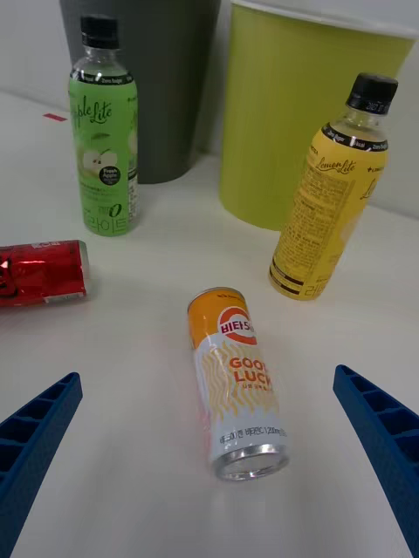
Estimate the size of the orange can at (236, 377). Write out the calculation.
Real size ≈ 13.9 cm
Endpoints: (222, 288), (252, 479)
Size in the image = √((252 - 222)² + (479 - 288)²) = 193 px
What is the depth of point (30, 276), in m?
0.284
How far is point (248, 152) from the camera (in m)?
0.409
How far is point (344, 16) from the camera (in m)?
0.435
